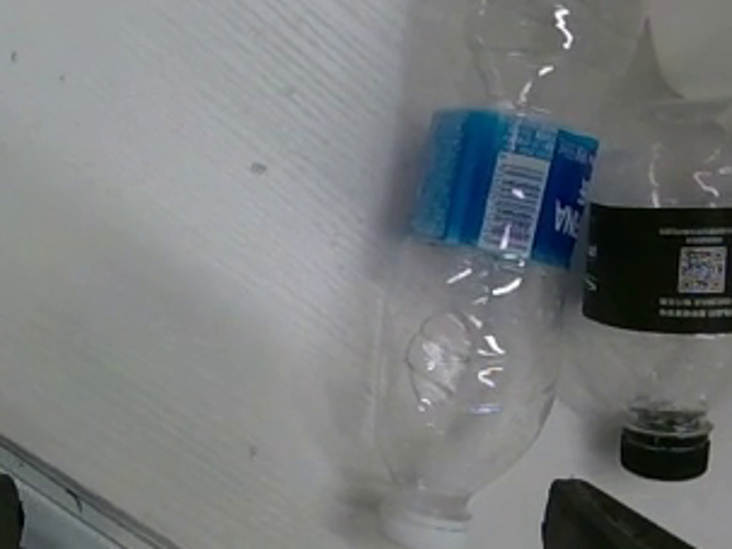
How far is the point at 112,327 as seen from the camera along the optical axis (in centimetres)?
34.1

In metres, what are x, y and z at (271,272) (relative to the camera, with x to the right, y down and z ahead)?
(-0.035, 0.000, 0.352)

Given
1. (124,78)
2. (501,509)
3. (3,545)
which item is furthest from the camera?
(501,509)

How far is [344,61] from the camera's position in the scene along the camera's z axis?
1.168 ft

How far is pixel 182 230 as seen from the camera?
1.133ft

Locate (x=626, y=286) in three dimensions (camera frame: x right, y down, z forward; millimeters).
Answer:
(89, 5, 332)

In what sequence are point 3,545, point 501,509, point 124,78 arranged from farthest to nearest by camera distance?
point 501,509
point 124,78
point 3,545

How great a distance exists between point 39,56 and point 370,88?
0.118 m

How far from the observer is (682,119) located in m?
0.328

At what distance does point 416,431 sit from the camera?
32.5cm

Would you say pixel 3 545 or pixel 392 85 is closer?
pixel 3 545

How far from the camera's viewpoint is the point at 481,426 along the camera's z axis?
316 mm

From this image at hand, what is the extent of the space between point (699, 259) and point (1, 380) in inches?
9.64

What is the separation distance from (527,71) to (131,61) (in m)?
0.140

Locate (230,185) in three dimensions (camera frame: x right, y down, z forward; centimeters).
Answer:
(-4.9, -3.2, 34.9)

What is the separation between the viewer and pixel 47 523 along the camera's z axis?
34.2 centimetres

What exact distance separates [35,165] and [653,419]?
24.2 centimetres

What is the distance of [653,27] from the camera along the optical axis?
1.214 ft

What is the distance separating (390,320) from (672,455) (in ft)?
0.379

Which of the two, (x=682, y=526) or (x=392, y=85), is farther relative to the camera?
(x=682, y=526)

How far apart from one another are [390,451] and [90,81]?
6.62 inches

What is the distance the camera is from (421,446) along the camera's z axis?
324mm
